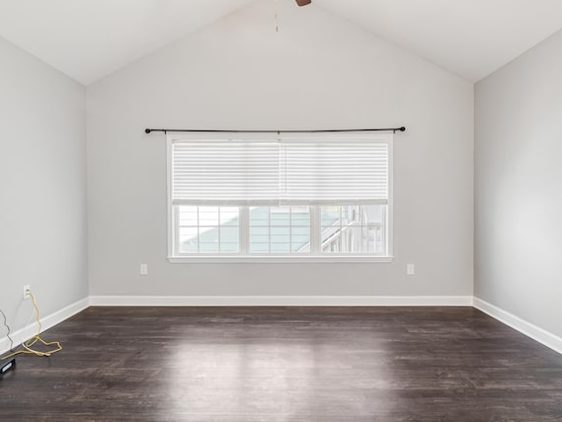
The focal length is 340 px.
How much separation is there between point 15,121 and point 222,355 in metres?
2.78

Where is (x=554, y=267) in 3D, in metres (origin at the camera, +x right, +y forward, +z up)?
(2.37, 2.94, -0.49)

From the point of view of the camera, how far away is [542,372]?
2.53 meters

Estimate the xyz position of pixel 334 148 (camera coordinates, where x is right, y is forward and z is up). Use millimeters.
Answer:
(659, 4198, 767)

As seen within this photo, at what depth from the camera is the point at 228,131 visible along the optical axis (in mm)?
4165

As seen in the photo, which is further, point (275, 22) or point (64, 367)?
point (275, 22)

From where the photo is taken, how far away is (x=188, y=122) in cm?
417

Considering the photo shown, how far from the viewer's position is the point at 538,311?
3.13 m

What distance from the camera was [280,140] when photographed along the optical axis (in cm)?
418

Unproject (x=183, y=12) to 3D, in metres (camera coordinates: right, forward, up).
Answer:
(-1.06, 3.71, 2.16)

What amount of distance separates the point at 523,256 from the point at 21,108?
4970 mm

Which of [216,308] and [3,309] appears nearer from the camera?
[3,309]

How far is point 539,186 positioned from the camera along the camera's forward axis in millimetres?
3099

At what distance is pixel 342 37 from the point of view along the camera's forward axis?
4.13 meters

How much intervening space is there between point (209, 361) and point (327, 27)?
387 cm

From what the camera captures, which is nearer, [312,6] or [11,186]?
[11,186]

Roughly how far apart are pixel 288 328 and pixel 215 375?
1.07 metres

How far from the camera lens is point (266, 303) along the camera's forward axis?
4189 mm

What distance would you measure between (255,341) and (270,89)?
2.86 m

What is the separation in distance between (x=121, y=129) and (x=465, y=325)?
446cm

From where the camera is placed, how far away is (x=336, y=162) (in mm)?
4202
